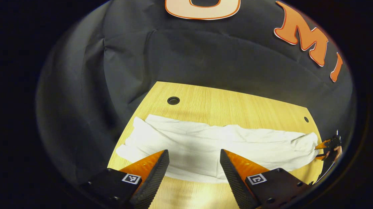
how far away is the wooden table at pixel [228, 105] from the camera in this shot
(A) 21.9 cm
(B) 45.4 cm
(B) 45.4 cm
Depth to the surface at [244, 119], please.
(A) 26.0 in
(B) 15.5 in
(B) 15.5 in
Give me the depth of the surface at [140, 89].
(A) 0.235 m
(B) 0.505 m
(B) 0.505 m
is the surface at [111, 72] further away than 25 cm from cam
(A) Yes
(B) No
(A) Yes
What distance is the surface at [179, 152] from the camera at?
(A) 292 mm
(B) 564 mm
(A) 292 mm
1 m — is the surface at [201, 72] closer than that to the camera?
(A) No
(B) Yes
(B) Yes
